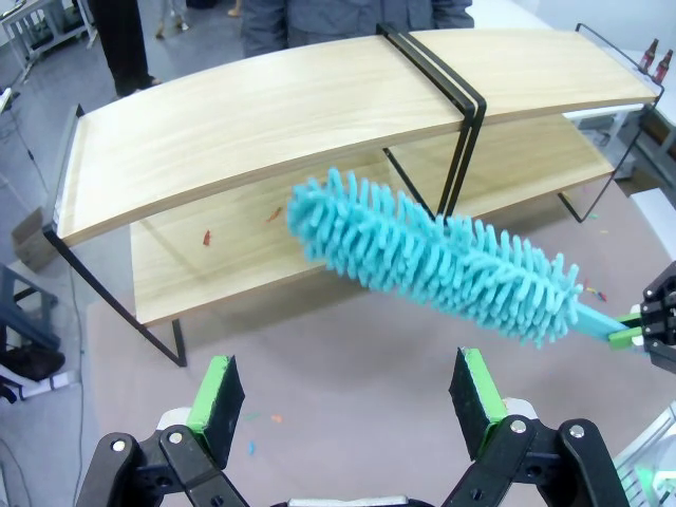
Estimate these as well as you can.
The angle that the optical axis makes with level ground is 58°.
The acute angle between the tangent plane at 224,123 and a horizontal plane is 0°.
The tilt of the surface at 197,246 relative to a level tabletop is 1°.
